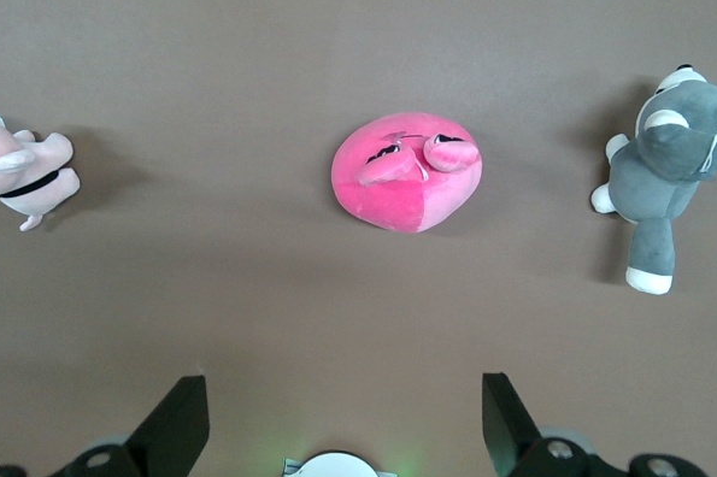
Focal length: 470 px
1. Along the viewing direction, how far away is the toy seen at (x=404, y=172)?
476 mm
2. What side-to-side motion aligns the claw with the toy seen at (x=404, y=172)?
Right 42 mm
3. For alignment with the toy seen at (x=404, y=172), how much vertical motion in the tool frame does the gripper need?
Up 62 mm
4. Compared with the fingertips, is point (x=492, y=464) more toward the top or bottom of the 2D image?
Bottom
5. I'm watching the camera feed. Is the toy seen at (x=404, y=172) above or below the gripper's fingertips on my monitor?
Above
